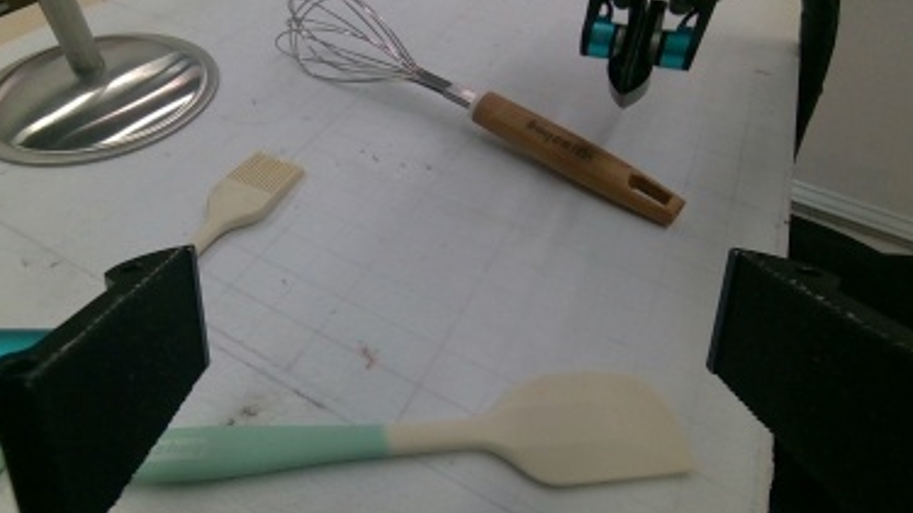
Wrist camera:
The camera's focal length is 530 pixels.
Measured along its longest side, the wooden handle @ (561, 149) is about 11.9 cm.
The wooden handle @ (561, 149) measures 2.0 cm across.
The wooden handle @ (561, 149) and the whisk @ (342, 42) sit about 19.3 cm from each other.
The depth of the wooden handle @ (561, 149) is 27.7 cm.
